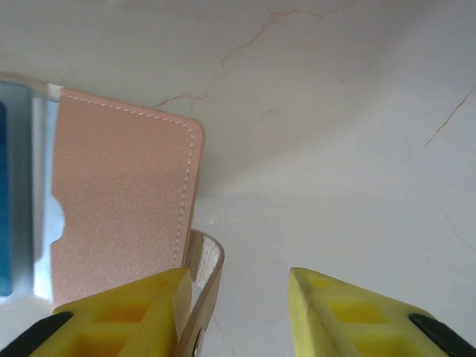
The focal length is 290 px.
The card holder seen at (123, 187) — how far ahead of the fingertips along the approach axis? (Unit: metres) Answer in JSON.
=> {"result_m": 0.036}
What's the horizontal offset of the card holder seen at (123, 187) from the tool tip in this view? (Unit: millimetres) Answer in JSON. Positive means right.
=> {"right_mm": -48}
